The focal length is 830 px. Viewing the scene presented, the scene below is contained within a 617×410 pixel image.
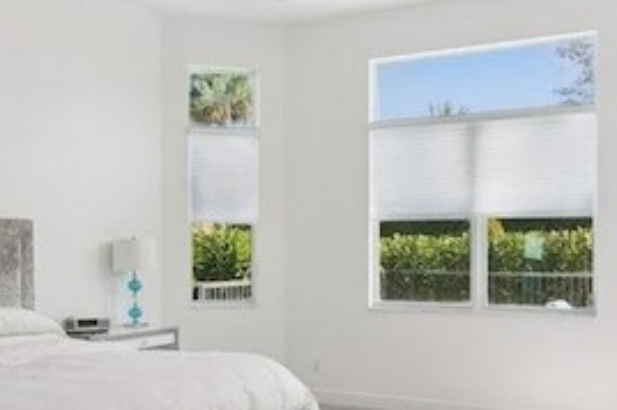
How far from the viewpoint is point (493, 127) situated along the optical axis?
20.6ft

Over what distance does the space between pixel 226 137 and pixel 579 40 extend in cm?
281

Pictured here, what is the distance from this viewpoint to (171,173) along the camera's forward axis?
21.8ft

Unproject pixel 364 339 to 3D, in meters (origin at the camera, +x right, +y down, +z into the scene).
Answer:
(0.45, 1.09, 6.62)

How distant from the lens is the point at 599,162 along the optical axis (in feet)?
19.1

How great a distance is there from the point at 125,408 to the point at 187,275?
3.48 metres

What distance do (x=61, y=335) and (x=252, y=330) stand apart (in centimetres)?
220

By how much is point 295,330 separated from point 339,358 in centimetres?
45

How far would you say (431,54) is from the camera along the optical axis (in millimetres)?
6505

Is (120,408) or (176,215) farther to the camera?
(176,215)

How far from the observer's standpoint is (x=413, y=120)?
6564mm

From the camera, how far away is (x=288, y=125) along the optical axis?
6991mm

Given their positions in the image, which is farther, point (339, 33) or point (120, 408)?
point (339, 33)

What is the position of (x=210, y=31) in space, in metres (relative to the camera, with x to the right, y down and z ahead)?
(-0.80, -1.41, 6.83)

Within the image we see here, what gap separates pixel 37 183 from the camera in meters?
5.54

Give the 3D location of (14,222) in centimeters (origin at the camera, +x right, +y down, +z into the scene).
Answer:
(-187, 11, 525)

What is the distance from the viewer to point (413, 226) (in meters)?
6.58

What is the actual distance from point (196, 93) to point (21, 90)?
1.71m

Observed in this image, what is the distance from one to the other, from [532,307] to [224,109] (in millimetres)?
2929

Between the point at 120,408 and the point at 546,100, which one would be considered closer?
the point at 120,408

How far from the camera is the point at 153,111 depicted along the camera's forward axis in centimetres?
657
